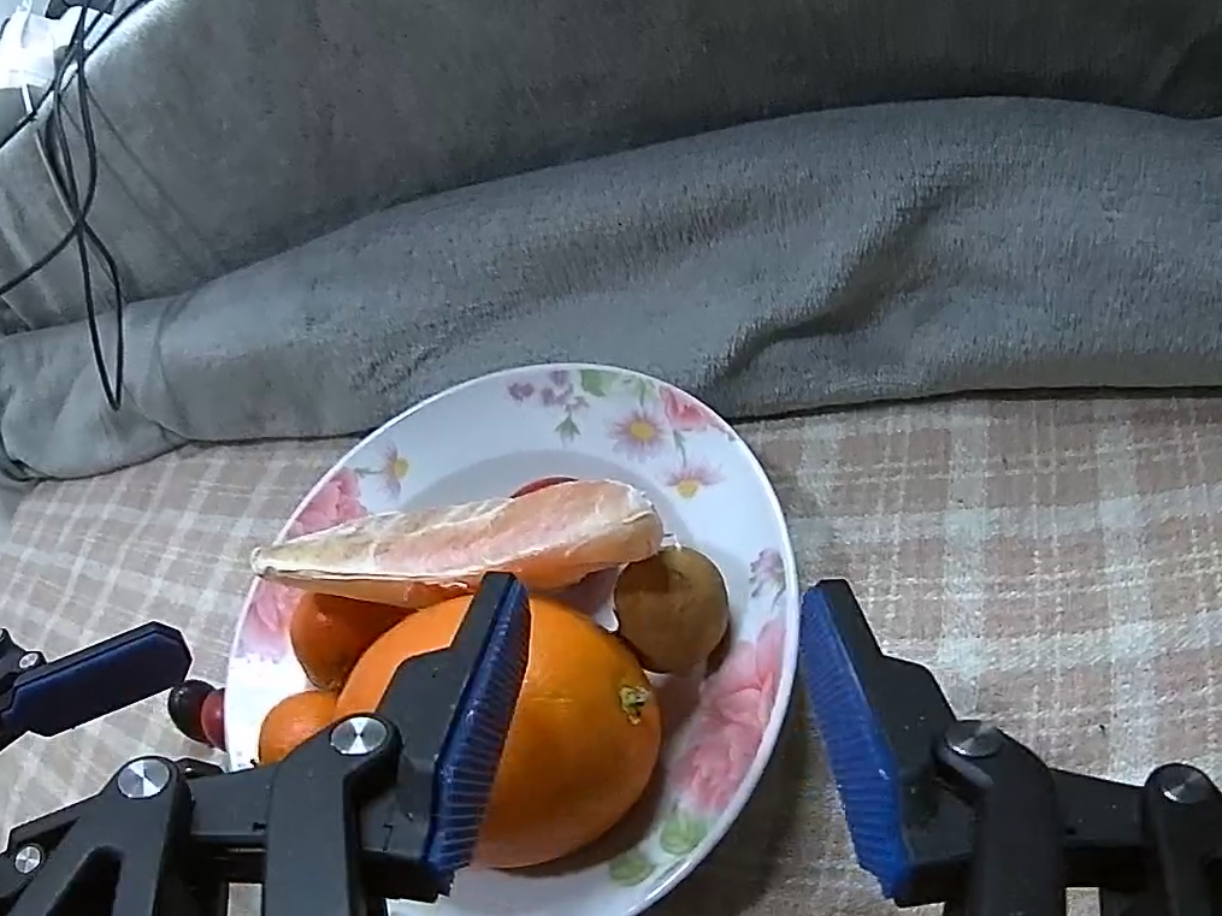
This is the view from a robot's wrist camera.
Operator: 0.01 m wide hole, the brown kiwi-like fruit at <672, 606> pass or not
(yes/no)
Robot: No.
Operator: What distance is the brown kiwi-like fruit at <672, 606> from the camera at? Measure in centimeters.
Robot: 16 cm.
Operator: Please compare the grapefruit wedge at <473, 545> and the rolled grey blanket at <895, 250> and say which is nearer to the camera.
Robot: The grapefruit wedge.
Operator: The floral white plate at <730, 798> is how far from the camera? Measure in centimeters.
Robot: 14 cm.
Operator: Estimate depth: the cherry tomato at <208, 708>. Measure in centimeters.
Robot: 20 cm.
